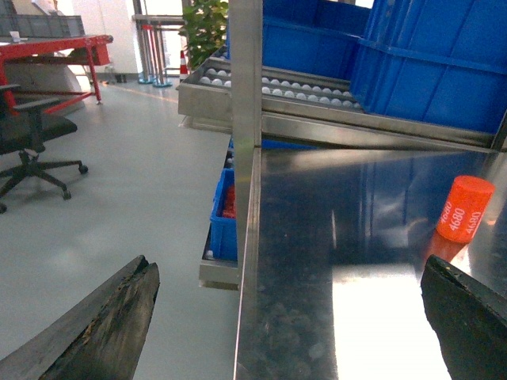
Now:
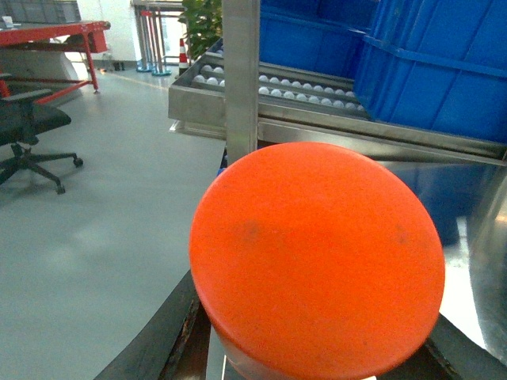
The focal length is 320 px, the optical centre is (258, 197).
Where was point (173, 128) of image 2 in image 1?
[181, 124]
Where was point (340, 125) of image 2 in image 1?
[338, 118]
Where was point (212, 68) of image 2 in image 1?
[216, 71]
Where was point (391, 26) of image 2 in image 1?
[383, 27]
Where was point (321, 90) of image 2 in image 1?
[319, 90]
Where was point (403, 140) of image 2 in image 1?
[397, 131]
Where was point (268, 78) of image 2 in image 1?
[269, 80]
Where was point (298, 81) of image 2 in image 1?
[297, 83]
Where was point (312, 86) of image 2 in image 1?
[311, 87]
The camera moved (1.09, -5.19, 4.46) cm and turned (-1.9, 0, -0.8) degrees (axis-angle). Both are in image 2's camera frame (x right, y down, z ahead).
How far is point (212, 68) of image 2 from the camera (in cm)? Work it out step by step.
In image 1: (216, 71)
Lens distortion: small
With the camera's turn undone = (216, 71) rotated by (1.9, 0, 0.8) degrees = (217, 58)
Disparity in y = 58 − 68 = -10 px
Pixels from centre = 58 − 197 = -139 px
Depth = (focal length × move down − pixels from centre × move ahead) / disparity = (320 × (-5.19) − (-139) × 4.46) / (-10) = (-1660.8 − (-619.94)) / (-10) = -1040.86 / (-10) = 104.1 cm
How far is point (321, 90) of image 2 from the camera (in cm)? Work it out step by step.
In image 1: (319, 90)
Lens distortion: small
With the camera's turn undone = (319, 90) rotated by (1.9, 0, 0.8) degrees = (321, 79)
Disparity in y = 79 − 90 = -11 px
Pixels from centre = 79 − 197 = -118 px
Depth = (focal length × move down − pixels from centre × move ahead) / disparity = (320 × (-5.19) − (-118) × 4.46) / (-11) = (-1660.8 − (-526.28)) / (-11) = -1134.52 / (-11) = 103.1 cm
